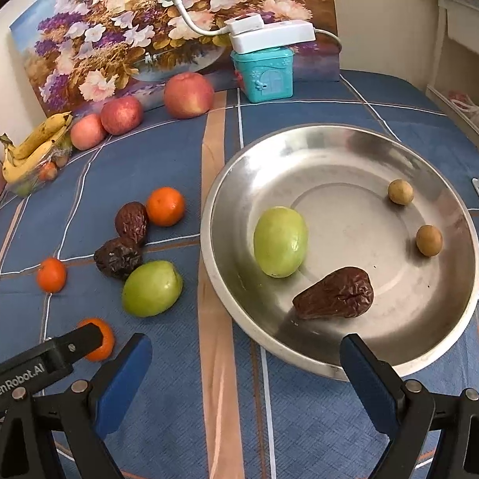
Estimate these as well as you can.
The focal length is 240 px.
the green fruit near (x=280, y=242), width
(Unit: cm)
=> About 3.7 centimetres
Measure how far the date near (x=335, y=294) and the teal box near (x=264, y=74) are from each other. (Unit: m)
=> About 0.304 metres
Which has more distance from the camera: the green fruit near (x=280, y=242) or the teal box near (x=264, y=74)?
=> The teal box
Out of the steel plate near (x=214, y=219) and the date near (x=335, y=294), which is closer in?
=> The date
